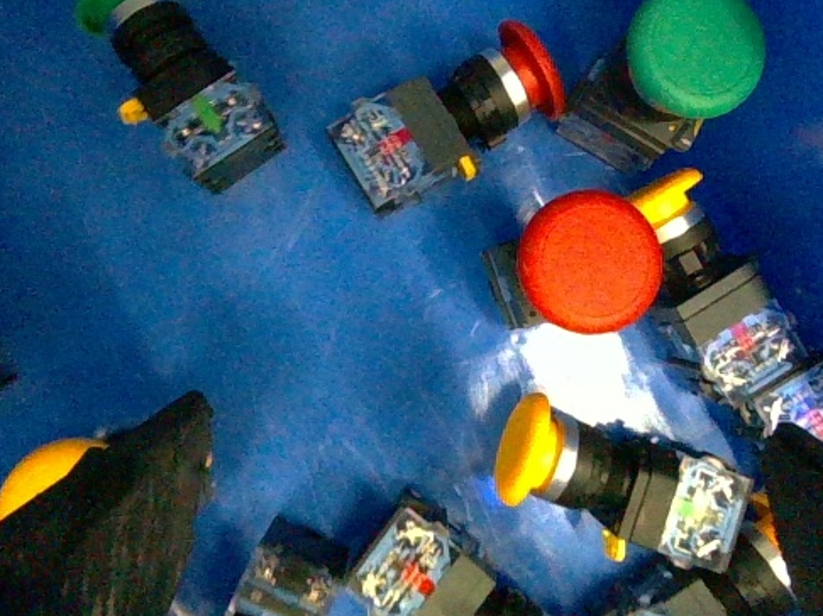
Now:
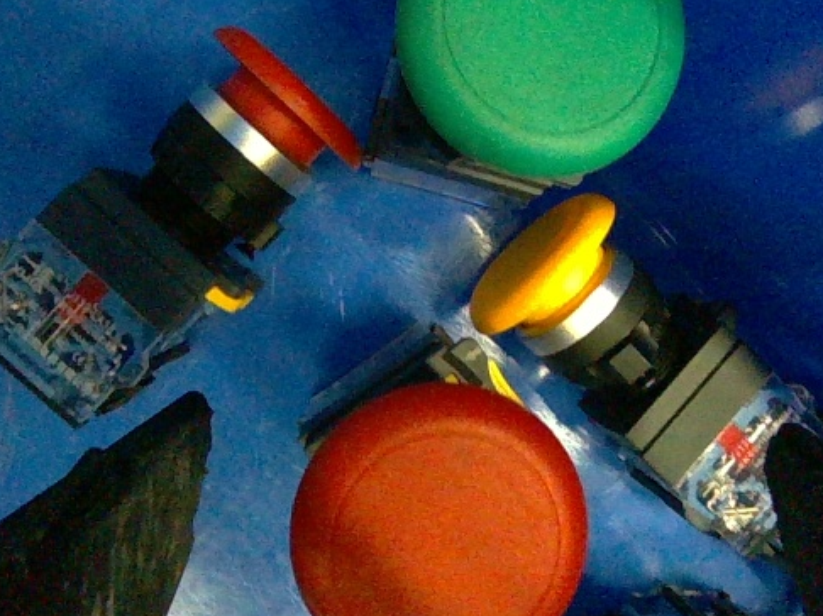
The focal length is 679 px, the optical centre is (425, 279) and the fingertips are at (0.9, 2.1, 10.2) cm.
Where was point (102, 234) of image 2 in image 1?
[417, 109]
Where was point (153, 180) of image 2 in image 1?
[449, 90]
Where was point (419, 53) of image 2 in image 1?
[637, 44]
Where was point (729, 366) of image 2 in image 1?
[748, 286]
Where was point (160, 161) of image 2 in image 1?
[457, 81]
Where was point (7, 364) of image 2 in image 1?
[345, 165]
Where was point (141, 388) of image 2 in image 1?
[397, 211]
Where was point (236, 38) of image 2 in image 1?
[517, 25]
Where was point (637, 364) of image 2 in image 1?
[694, 264]
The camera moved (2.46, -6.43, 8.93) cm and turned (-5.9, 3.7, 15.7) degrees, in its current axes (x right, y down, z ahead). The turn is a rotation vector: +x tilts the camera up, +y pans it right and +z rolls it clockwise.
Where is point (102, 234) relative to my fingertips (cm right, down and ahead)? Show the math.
Same point in image 1: (417, 109)
Lens distortion: small
Without the rotation = (417, 109) rotated by (5.9, -3.7, -15.7) degrees = (315, 47)
Disparity in x = 315 - 102 = 213 px
Pixels from centre = 315 - 425 = -110 px
Depth = (focal length * move right - pixels from centre * move ahead) / disparity = (679 * 2.46 - (-110) * 8.93) / 213 = (1670.34 - (-982.3)) / 213 = 2652.64 / 213 = 12.5 cm
Right of the camera = (x - centre x) * depth / focal length = (102 - 425) * 12.5 / 679 = -5.9 cm
Down from the camera = (y - centre y) * depth / focal length = (234 - 279) * 12.5 / 679 = -0.8 cm
From the fingertips = (right, down, depth) - fingertips = (-5.9, -0.8, 12.5) - (0.9, 2.1, 10.2) = (-6.8, -2.9, 2.3) cm
Is that point where the fingertips would close? no
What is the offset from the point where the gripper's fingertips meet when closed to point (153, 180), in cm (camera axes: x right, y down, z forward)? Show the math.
Same point in image 1: (449, 90)
Lens distortion: small
Without the rotation = (449, 90) rotated by (5.9, -3.7, -15.7) degrees = (342, 19)
Disparity in x = 342 - 153 = 189 px
Pixels from centre = 342 - 425 = -83 px
Depth = (focal length * move right - pixels from centre * move ahead) / disparity = (679 * 2.46 - (-83) * 8.93) / 189 = (1670.34 - (-741.19)) / 189 = 2411.53 / 189 = 12.8 cm
Right of the camera = (x - centre x) * depth / focal length = (153 - 425) * 12.8 / 679 = -5.1 cm
Down from the camera = (y - centre y) * depth / focal length = (180 - 279) * 12.8 / 679 = -1.9 cm
From the fingertips = (right, down, depth) - fingertips = (-5.1, -1.9, 12.8) - (0.9, 2.1, 10.2) = (-6.0, -4.0, 2.6) cm
Is that point where the fingertips would close? no
